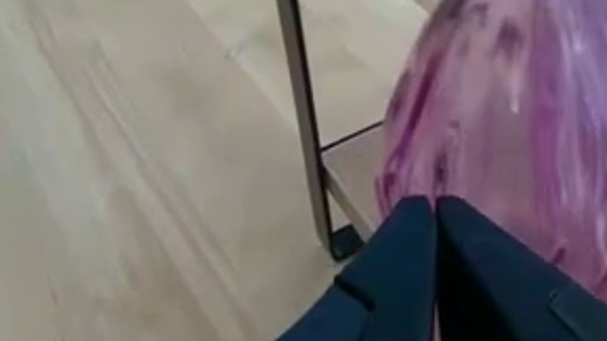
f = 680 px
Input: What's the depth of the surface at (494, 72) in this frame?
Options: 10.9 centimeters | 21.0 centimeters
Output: 10.9 centimeters
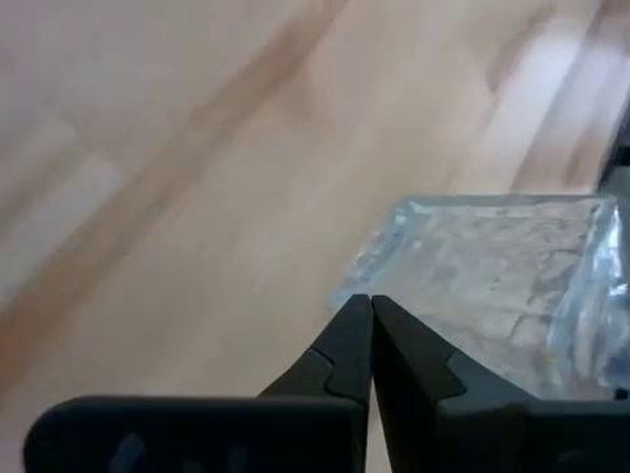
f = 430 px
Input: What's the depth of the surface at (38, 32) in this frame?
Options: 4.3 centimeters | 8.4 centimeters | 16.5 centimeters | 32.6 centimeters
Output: 8.4 centimeters
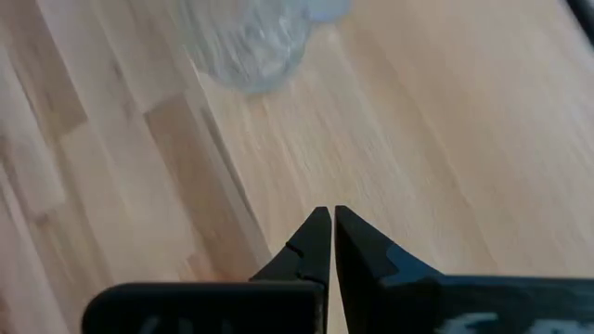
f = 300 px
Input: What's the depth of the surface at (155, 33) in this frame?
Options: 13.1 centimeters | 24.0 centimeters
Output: 24.0 centimeters
